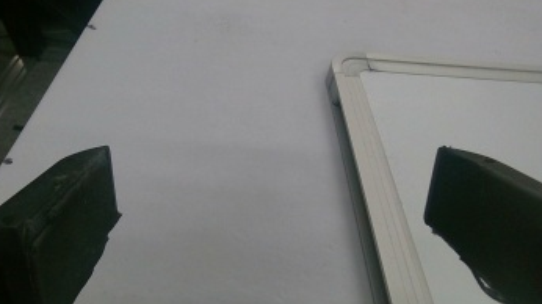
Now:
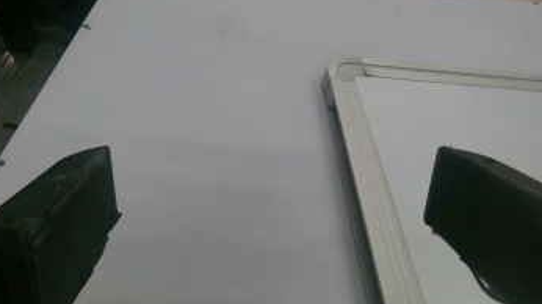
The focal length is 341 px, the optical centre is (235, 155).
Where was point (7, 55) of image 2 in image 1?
[16, 59]
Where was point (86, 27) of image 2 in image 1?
[92, 27]
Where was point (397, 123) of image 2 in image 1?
[402, 117]
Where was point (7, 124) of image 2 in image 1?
[16, 126]
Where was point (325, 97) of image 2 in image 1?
[329, 93]
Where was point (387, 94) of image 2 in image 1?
[392, 89]
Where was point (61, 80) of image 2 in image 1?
[66, 80]
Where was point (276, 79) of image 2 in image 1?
[280, 75]
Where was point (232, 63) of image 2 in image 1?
[235, 61]
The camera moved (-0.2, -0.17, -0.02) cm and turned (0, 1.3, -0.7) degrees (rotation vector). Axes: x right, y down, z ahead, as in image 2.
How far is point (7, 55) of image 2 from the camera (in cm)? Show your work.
In image 1: (16, 59)
Lens distortion: small
With the camera's turn undone = (16, 59) rotated by (0, -1.3, 0.7) degrees = (6, 55)
Disparity in x = 6 − 7 = -1 px, too small to triangulate
Depth ≈ 118.1 cm
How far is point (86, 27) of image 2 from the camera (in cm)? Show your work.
In image 1: (92, 27)
Lens distortion: small
With the camera's turn undone = (92, 27) rotated by (0, -1.3, 0.7) degrees = (84, 24)
Disparity in y = 24 − 27 = -3 px, too small to triangulate
Depth ≈ 23.3 cm
